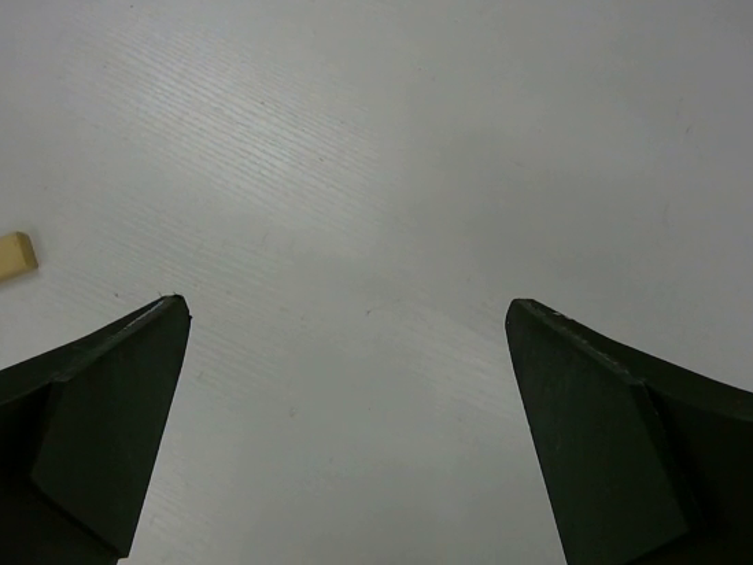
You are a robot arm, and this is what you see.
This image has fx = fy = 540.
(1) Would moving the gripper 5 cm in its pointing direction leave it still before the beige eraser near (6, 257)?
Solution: yes
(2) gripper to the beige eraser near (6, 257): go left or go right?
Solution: left
